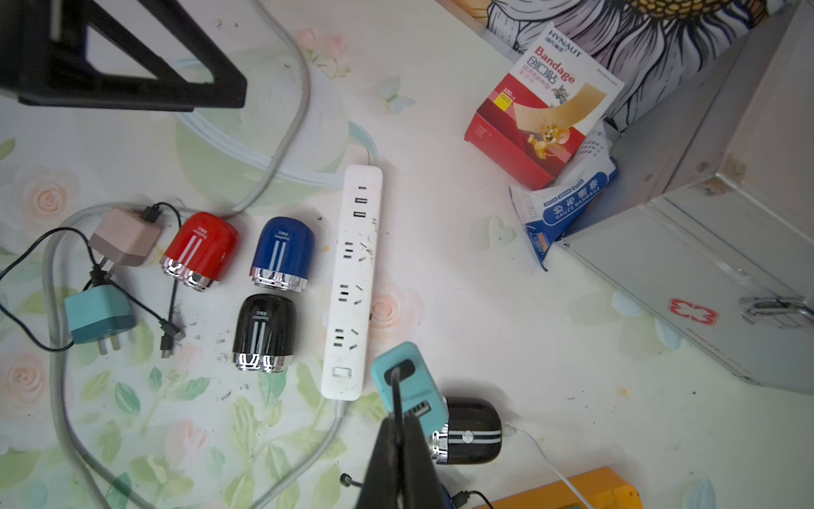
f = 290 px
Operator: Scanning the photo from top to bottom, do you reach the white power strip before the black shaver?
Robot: Yes
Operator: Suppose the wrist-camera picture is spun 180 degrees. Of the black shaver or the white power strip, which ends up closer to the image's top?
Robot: The black shaver
